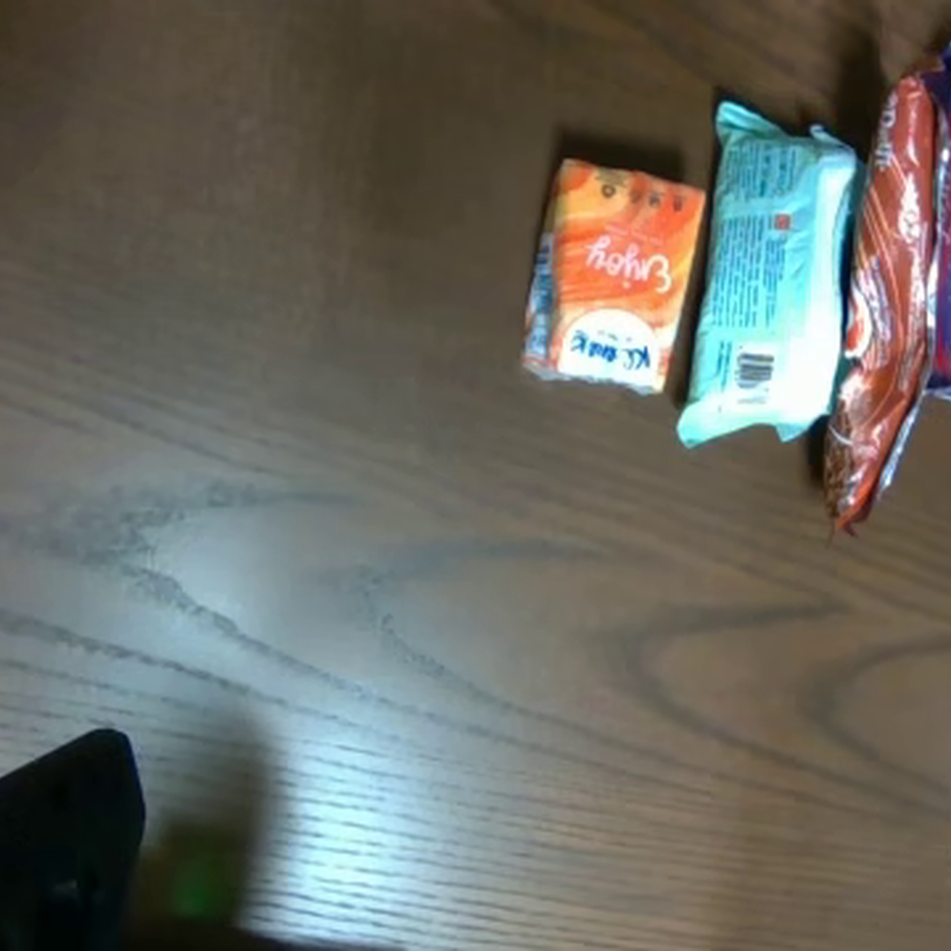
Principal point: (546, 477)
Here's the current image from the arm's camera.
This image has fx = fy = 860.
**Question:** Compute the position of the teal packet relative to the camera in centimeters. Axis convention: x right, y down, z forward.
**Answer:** (8.1, -5.8, 30.9)

